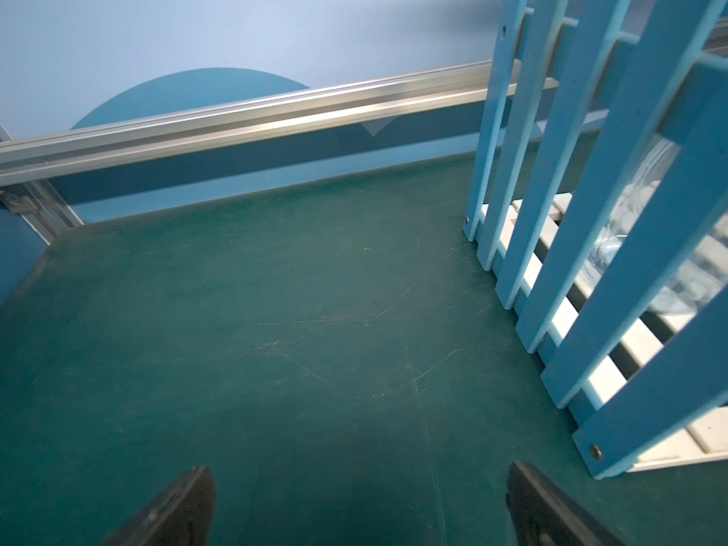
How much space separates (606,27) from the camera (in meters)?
0.116

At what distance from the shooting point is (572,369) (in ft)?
0.498

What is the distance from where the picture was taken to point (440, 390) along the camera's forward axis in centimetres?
18.5

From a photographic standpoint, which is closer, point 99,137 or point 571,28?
point 571,28

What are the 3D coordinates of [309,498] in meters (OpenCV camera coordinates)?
(-0.028, 0.109, 0.150)

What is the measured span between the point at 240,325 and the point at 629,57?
0.820 ft

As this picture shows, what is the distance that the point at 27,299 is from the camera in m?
0.281

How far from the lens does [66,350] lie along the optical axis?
9.23 inches

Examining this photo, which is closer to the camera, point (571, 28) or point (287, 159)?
point (571, 28)

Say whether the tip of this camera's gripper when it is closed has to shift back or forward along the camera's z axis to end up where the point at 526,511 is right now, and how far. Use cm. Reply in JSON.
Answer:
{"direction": "back", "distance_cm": 1.7}

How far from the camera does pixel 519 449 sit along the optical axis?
158 mm

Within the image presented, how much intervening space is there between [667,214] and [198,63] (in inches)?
15.55

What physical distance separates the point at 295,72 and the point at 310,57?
0.071 ft

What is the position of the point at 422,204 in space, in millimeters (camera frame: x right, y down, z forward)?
(60, -64, 321)

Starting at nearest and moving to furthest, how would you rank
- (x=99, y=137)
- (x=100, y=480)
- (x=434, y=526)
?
(x=434, y=526), (x=100, y=480), (x=99, y=137)

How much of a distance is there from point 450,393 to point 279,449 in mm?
105

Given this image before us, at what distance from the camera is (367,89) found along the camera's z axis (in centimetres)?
31.3

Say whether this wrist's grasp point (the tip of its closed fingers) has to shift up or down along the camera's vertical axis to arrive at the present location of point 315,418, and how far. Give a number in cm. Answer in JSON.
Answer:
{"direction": "down", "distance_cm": 2.6}

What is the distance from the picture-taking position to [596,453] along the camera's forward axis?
14.0cm

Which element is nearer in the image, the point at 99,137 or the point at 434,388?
the point at 434,388

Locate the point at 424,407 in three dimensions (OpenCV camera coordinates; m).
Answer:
(0.036, 0.076, 0.178)

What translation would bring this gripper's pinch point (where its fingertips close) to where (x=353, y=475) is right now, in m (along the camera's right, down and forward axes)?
(-0.005, 0.044, 0.065)

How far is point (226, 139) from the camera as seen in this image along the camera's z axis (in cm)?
31.7

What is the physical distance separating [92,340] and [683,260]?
1.152 ft

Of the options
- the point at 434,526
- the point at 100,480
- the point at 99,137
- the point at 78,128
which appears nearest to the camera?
the point at 434,526

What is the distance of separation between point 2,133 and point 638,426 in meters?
0.557

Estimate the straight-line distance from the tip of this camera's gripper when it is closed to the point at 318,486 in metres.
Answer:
0.082
